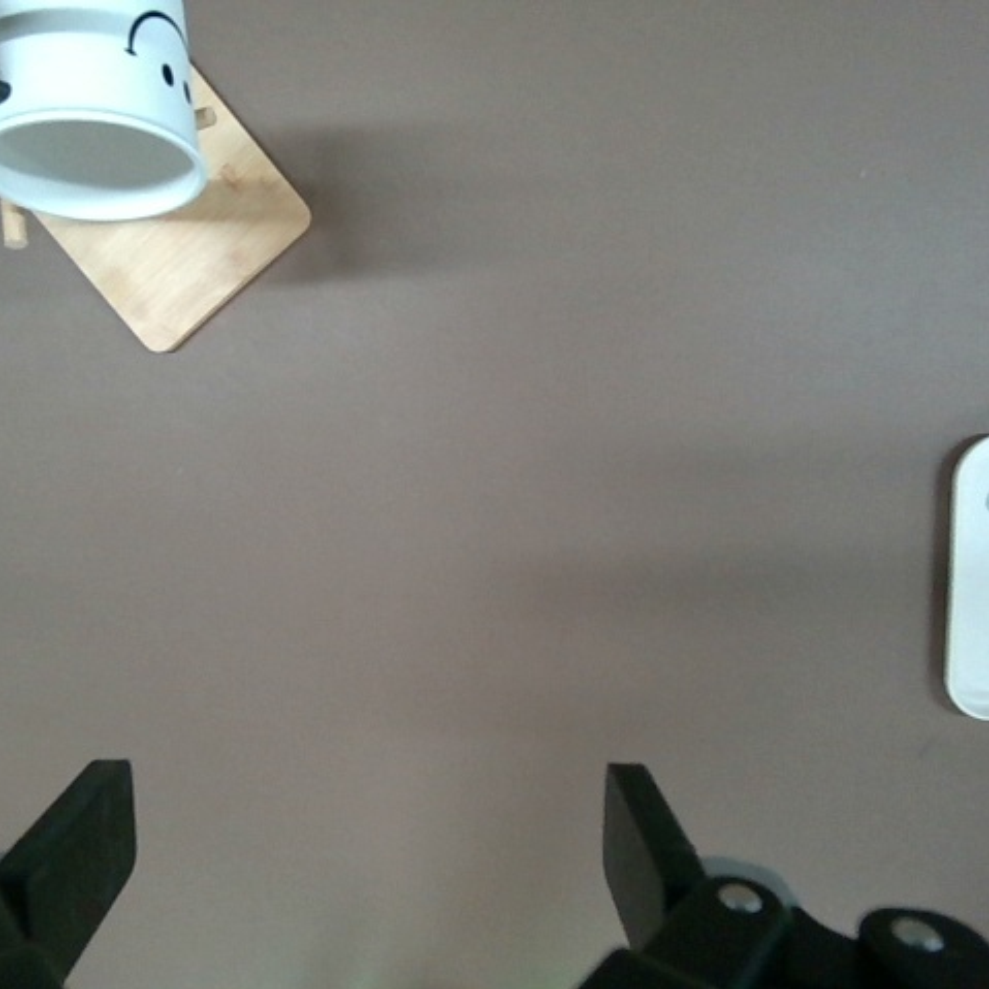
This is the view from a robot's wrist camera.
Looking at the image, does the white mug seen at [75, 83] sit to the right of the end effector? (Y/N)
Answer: N.
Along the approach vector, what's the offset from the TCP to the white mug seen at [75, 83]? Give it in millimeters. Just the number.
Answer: 159
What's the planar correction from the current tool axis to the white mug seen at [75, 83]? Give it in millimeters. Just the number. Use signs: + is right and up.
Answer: -122, 211
